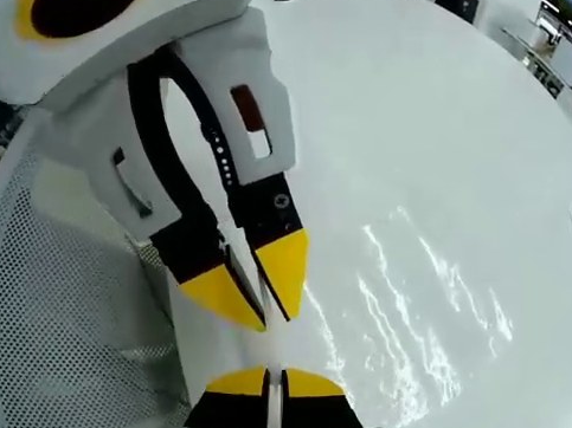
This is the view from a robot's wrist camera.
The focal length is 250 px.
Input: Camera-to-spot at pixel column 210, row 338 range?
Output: Close to 0.169 m.
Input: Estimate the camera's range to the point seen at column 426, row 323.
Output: Estimated at 0.166 m.
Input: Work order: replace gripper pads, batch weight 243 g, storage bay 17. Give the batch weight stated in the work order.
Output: 243 g
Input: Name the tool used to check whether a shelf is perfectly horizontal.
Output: A spirit level
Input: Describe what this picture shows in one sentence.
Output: A gripper with yellow-tipped jaws is seen over a glossy white surface with a curved edge, with pale mesh material off to one side.
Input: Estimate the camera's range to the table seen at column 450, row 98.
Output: Roughly 0.297 m.
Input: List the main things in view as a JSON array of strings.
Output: ["gripper with yellow-tipped jaws", "white table", "grey-white mesh material", "yellow and black jaw tips at the bottom edge"]
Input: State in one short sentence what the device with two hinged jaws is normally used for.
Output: It is used for grasping and holding objects.
